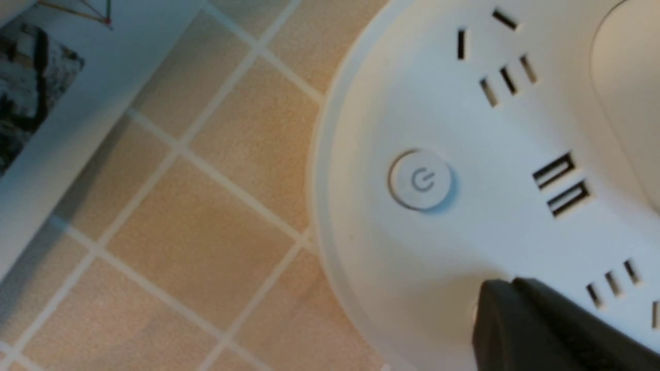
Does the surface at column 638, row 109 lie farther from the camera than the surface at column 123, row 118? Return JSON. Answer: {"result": false}
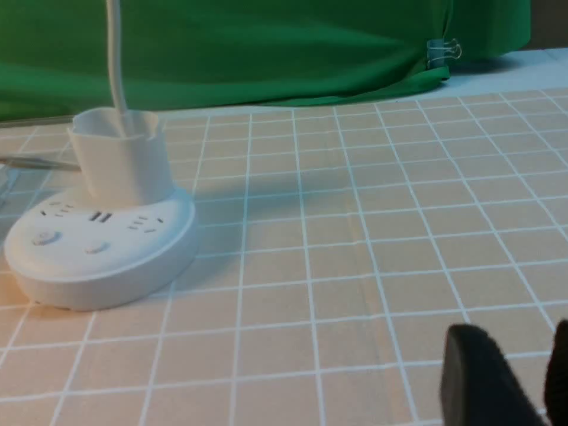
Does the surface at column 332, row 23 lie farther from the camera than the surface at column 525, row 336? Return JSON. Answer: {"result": true}
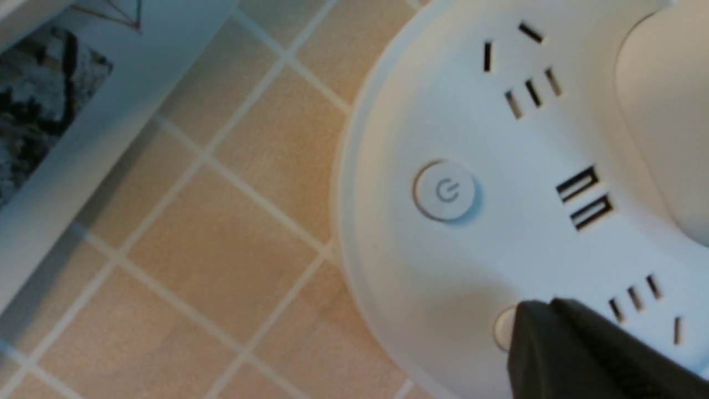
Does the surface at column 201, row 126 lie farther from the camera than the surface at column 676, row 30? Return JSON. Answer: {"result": true}
